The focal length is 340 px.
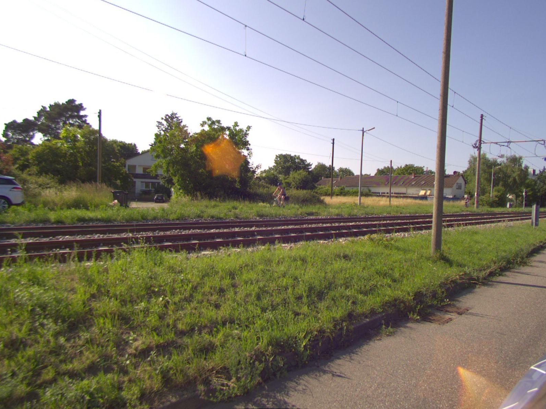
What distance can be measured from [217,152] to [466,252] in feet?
92.6

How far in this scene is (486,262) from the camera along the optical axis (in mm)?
7747

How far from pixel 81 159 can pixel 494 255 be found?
110ft

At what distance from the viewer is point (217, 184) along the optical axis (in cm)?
3273

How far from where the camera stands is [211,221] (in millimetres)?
11706

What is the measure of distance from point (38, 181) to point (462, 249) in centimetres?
2707

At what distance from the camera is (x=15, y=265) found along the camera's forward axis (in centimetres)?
429

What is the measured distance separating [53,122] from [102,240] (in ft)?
262

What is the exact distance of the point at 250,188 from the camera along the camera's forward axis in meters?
34.6

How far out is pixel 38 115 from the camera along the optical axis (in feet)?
252

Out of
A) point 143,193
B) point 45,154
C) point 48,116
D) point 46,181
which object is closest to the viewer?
point 46,181

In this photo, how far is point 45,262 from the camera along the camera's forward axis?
4.55m

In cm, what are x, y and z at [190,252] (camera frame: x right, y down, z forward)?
(-146, 81, 601)

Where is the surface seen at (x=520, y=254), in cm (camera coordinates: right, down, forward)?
(690, 135, 955)

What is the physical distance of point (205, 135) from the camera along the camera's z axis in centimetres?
3228

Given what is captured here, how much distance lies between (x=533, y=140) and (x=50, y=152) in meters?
47.0

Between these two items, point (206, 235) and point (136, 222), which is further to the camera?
point (136, 222)

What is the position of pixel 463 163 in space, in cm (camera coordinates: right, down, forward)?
(456, -94, 814)

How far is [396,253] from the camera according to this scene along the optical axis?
7.28m

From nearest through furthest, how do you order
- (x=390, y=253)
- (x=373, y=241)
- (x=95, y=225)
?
(x=390, y=253) → (x=373, y=241) → (x=95, y=225)

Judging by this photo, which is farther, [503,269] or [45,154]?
[45,154]

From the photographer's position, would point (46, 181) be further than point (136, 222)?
Yes

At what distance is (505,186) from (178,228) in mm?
80586
